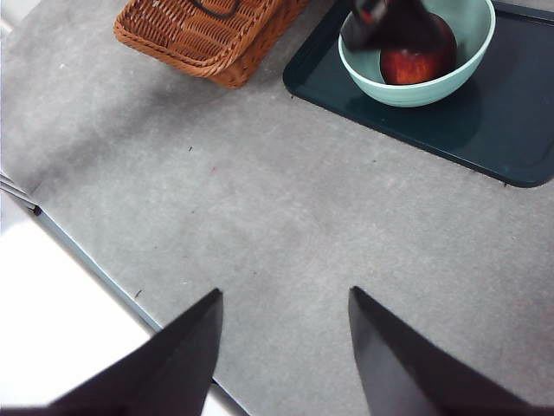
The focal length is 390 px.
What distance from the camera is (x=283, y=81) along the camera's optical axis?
41.1 cm

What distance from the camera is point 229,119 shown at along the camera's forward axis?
0.421 m

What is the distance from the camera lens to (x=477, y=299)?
0.276m

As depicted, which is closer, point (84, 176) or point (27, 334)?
point (27, 334)

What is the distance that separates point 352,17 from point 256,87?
14.2cm

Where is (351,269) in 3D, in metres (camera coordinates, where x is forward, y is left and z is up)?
(0.312, -0.054, -0.051)

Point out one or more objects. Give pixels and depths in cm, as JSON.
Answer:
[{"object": "plum", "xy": [407, 62], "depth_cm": 31.5}]

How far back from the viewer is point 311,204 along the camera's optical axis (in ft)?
1.137

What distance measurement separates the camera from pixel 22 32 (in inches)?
25.67

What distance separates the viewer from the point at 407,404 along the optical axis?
0.256 feet

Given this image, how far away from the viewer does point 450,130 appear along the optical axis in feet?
1.083

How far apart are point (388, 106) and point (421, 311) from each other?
0.608ft

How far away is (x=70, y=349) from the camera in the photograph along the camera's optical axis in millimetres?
368

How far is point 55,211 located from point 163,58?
0.699ft

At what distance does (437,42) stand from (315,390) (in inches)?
11.08

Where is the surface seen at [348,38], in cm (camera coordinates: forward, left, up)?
(32.5, -5.3, 13.9)

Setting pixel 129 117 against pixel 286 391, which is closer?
pixel 286 391

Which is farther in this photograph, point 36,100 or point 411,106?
point 36,100
